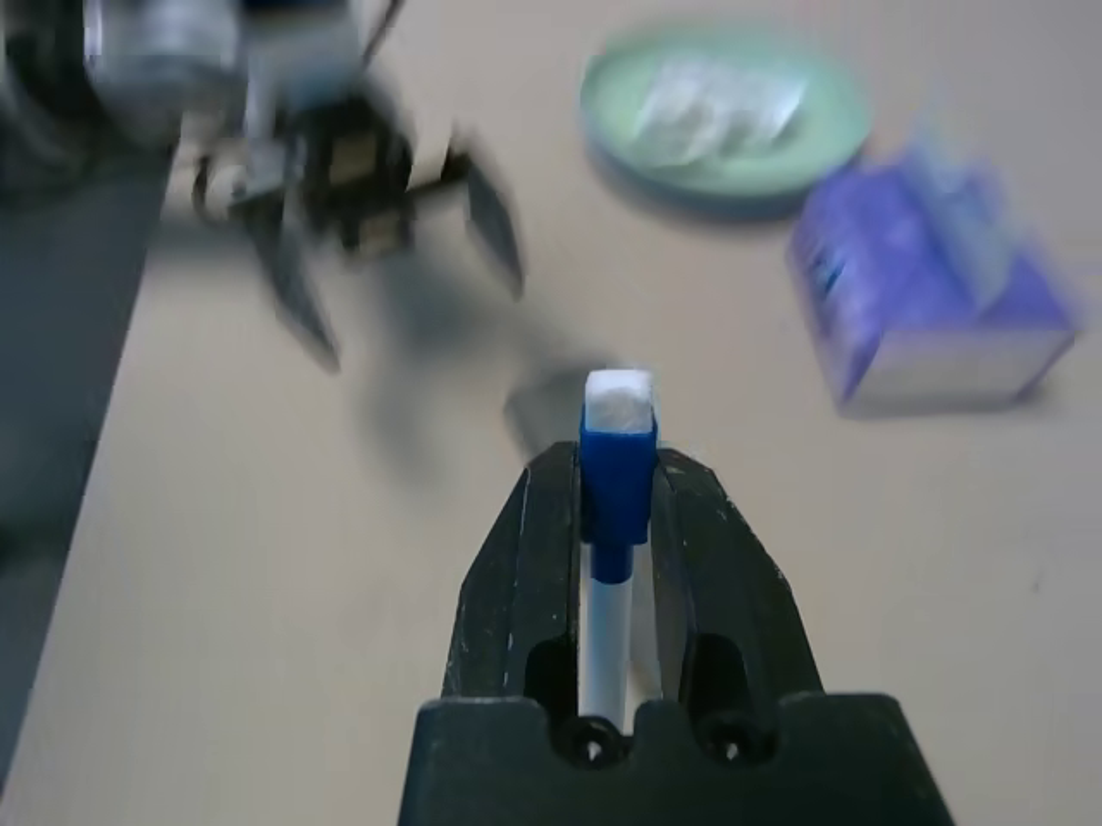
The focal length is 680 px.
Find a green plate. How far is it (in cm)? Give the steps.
Location: (832, 124)
Opposite edges: (582, 111), (870, 111)
Size in pixels = 870 − 582 = 288 px
Real size ≈ 19.1 cm
Depth = focal length × real size / size in pixels = 680 × 19.1 / 288 = 45.1 cm
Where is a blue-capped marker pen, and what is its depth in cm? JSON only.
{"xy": [617, 456], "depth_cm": 11.4}
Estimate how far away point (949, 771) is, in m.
0.25
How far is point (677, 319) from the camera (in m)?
0.38
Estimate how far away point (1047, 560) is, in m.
0.30
